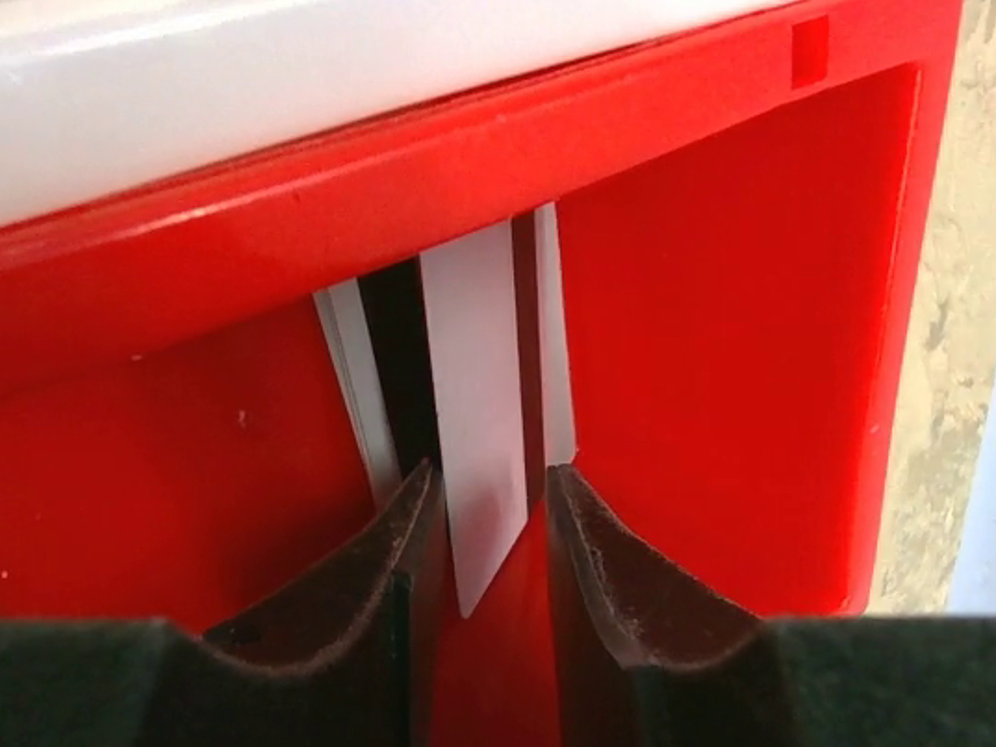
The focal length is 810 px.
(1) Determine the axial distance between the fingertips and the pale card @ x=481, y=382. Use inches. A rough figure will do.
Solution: approx. 1 inch
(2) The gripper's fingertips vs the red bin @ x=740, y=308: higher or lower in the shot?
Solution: lower
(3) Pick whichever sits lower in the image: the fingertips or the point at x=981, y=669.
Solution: the point at x=981, y=669
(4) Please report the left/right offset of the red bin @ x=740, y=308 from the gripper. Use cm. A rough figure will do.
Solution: right by 4 centimeters
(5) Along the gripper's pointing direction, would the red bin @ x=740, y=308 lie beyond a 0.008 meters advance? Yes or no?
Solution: yes
